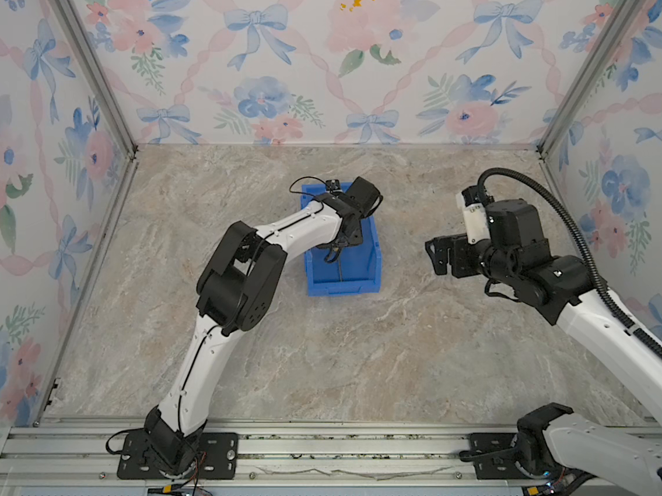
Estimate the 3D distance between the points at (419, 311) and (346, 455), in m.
0.31
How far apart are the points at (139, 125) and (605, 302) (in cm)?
112.1
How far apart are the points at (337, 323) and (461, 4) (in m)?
0.73
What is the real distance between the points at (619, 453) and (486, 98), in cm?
83.0
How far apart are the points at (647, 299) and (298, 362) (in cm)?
72.0
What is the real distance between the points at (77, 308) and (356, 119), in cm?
82.3
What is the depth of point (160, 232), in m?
1.05
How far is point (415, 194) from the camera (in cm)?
112.1
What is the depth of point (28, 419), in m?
0.84
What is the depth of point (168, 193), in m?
1.12
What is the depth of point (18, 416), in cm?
80.4
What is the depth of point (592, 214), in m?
1.07
